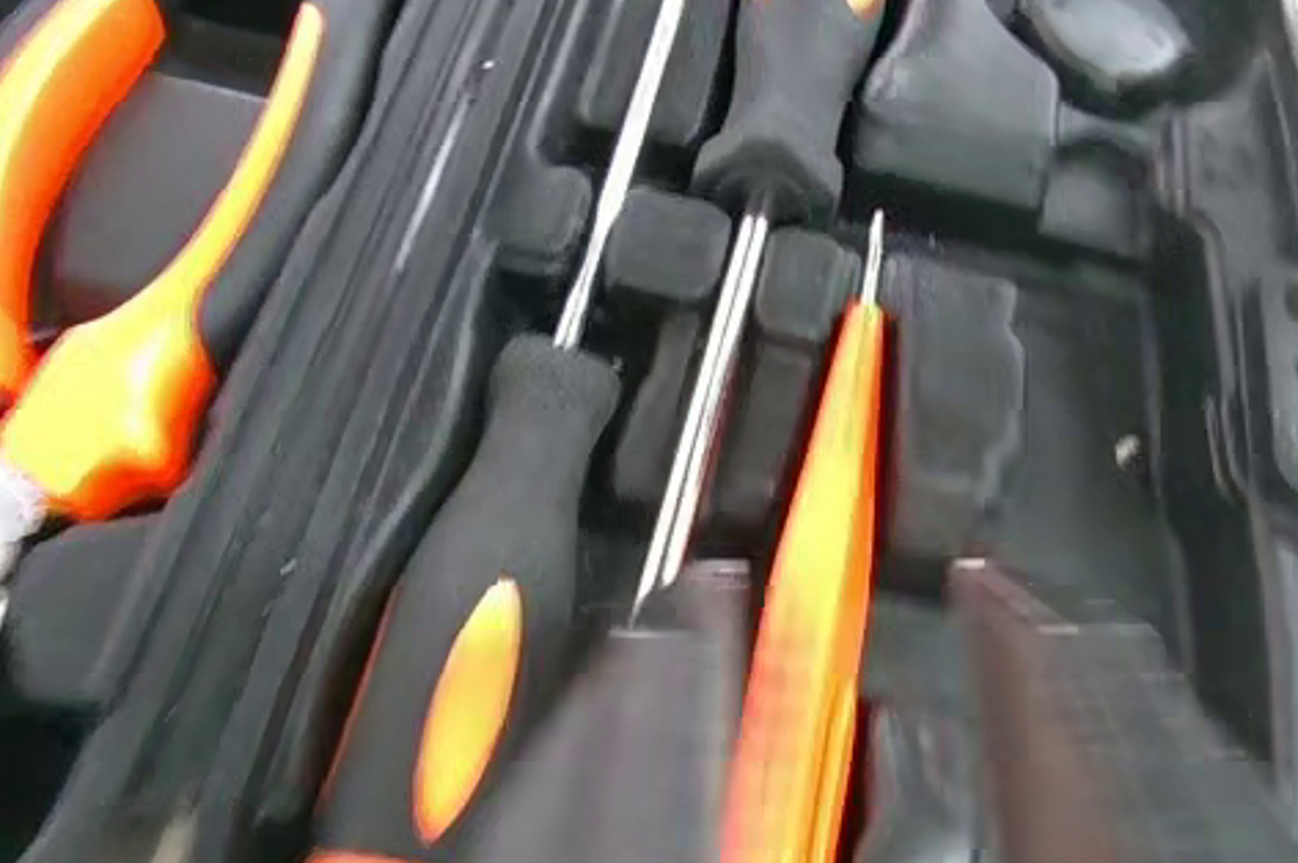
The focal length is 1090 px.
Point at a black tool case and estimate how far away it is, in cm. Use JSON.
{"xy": [1084, 130], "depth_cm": 19.9}
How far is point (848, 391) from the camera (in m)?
0.160
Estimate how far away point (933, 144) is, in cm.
18.7
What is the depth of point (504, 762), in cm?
12.7
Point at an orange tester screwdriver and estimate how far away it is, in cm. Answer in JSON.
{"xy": [798, 718], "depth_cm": 14.6}
